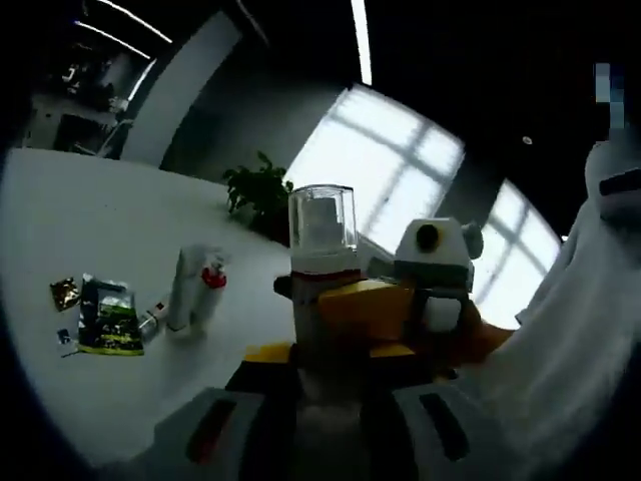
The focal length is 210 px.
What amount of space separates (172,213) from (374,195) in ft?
7.14

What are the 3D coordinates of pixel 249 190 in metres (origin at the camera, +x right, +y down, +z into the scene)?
(-0.364, -0.240, 0.962)

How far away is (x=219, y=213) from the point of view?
93.4 cm

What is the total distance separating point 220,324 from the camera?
1.220 feet

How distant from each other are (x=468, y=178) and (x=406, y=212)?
38.62 inches

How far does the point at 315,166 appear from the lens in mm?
2546

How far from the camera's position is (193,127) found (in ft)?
8.60

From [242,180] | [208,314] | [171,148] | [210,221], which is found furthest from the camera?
[171,148]

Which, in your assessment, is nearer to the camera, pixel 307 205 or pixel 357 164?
pixel 307 205

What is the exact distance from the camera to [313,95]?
2.42 m

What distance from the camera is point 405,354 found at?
3.07 inches

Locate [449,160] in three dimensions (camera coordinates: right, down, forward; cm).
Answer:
(155.6, -100.2, 220.8)

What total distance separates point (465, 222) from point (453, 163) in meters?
0.76

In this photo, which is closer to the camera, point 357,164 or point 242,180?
point 242,180

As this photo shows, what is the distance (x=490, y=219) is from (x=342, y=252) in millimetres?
2934

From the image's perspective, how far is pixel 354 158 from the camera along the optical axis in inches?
96.63

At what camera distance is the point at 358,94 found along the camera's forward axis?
7.834ft

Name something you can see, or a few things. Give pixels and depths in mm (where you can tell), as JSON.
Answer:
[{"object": "red band", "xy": [326, 276]}, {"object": "white tube", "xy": [184, 291], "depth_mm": 240}, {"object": "small gold packet", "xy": [65, 293]}, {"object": "potted plant", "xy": [257, 191], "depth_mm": 968}, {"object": "white table", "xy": [90, 215]}]
